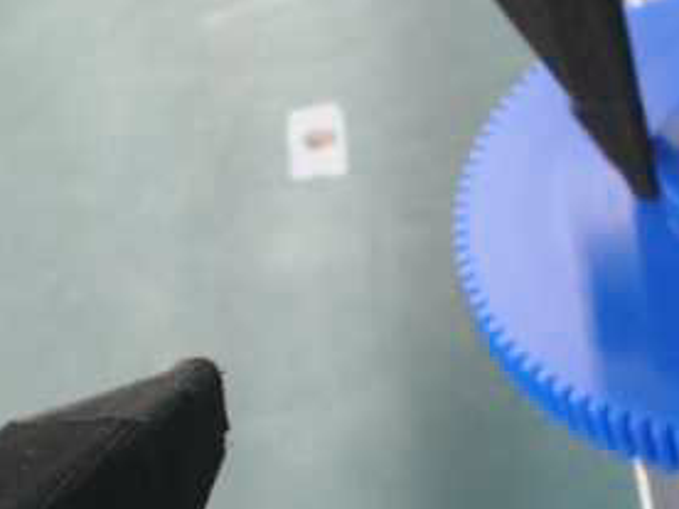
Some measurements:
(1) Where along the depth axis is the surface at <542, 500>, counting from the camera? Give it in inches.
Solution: Approx. 15.9 in
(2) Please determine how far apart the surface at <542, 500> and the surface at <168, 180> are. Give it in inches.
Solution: Approx. 6.8 in
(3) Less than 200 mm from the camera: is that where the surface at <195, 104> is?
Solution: No
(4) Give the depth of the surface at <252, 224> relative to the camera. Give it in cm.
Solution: Approx. 49.1 cm
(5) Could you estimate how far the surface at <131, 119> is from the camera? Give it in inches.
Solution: Approx. 21.1 in
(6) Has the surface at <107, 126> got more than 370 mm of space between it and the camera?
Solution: Yes
